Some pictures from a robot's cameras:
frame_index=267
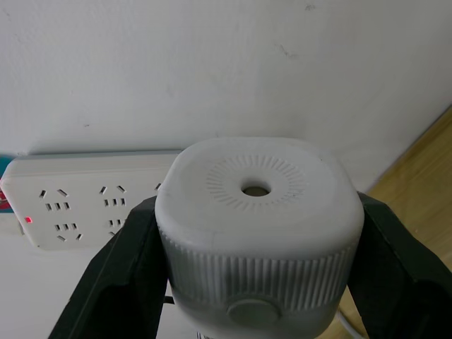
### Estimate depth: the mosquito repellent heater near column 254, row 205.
7.2 cm

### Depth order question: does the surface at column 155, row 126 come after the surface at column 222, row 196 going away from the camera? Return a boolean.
True

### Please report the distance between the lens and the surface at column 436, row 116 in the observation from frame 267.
23.3 cm

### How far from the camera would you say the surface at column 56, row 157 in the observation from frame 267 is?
19.5 cm

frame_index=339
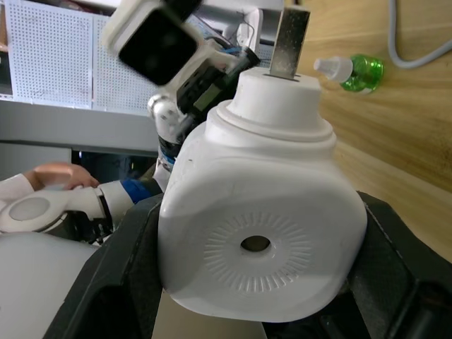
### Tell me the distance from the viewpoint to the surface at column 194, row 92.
18.4 cm

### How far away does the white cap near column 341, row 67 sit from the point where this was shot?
32.0 cm

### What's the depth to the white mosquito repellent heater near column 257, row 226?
7.4 cm

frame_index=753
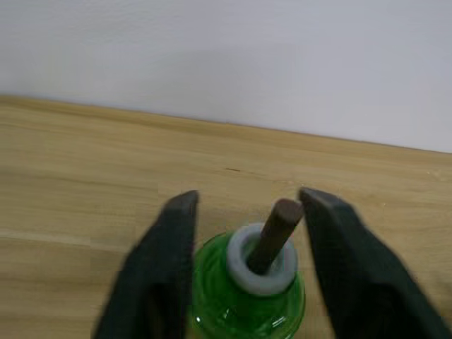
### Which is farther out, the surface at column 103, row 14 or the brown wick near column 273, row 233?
The surface at column 103, row 14

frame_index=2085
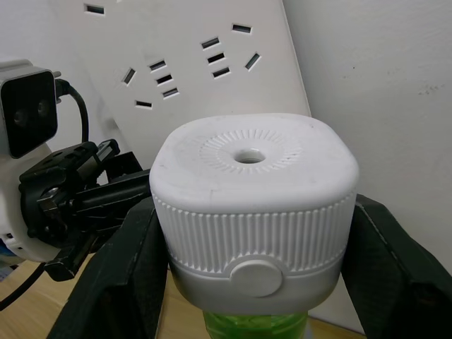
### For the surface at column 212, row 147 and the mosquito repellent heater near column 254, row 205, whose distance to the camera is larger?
The surface at column 212, row 147

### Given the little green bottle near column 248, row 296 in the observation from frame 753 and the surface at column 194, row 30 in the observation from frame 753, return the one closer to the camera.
The little green bottle near column 248, row 296 in the observation from frame 753

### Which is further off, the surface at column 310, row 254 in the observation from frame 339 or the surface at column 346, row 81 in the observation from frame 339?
The surface at column 346, row 81 in the observation from frame 339

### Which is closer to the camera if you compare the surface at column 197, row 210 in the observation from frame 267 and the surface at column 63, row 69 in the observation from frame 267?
The surface at column 197, row 210 in the observation from frame 267

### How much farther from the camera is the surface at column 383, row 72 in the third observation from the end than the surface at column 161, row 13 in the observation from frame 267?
17.9 cm

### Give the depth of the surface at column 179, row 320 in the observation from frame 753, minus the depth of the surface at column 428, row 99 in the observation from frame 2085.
-6.0 cm

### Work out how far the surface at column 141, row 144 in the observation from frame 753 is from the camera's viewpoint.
22.2 cm

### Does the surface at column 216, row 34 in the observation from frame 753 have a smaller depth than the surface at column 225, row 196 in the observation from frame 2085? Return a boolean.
False

